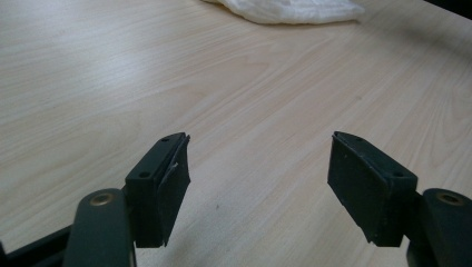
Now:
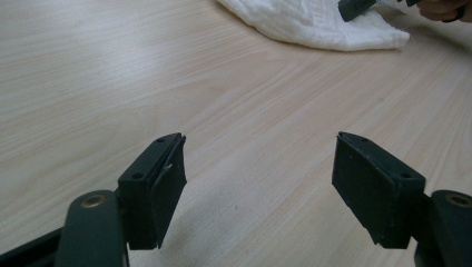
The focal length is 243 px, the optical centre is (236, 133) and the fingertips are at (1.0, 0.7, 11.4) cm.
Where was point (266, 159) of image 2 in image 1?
[247, 159]
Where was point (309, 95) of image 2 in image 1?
[289, 95]
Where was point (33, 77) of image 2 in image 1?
[14, 87]
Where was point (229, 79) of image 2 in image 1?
[211, 83]
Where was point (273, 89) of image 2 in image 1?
[254, 91]
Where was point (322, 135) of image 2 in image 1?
[302, 133]
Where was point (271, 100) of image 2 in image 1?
[252, 102]
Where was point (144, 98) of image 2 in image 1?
[126, 104]
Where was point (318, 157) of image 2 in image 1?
[299, 155]
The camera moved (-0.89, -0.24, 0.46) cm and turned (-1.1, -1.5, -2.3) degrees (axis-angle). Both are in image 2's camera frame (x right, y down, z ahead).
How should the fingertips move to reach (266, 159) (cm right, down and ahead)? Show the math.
In image 1: (247, 159)
Lens distortion: small
Corrected for the turn = (247, 159) rotated by (1.1, 1.5, 2.3) degrees = (252, 155)
Disparity in x = 252 - 266 = -14 px
Pixels from centre = 252 - 236 = 16 px
Depth = (focal length × move right - pixels from centre × move ahead) / disparity = (243 × (-0.89) - 16 × 0.46) / (-14) = (-216.27 - 7.36) / (-14) = -223.63 / (-14) = 16.0 cm
Right of the camera = (x - centre x) × depth / focal length = (266 - 236) × 16.0 / 243 = 2.0 cm
Down from the camera = (y - centre y) × depth / focal length = (159 - 133) × 16.0 / 243 = 1.7 cm
From the fingertips = (right, down, depth) - fingertips = (2.0, 1.7, 16.0) - (1.0, 0.7, 11.4) = (1.0, 1.0, 4.6) cm
Between the fingers? no
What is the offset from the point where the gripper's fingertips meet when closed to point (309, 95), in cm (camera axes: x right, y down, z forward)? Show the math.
In image 1: (289, 95)
Lens distortion: small
Corrected for the turn = (289, 95) rotated by (1.1, 1.5, 2.3) degrees = (297, 92)
Disparity in x = 297 - 309 = -12 px
Pixels from centre = 297 - 236 = 61 px
Depth = (focal length × move right - pixels from centre × move ahead) / disparity = (243 × (-0.89) - 61 × 0.46) / (-12) = (-216.27 - 28.06) / (-12) = -244.33 / (-12) = 20.4 cm
Right of the camera = (x - centre x) × depth / focal length = (309 - 236) × 20.4 / 243 = 6.1 cm
Down from the camera = (y - centre y) × depth / focal length = (95 - 133) × 20.4 / 243 = -3.2 cm
From the fingertips = (right, down, depth) - fingertips = (6.1, -3.2, 20.4) - (1.0, 0.7, 11.4) = (5.1, -3.9, 9.0) cm
Between the fingers? no
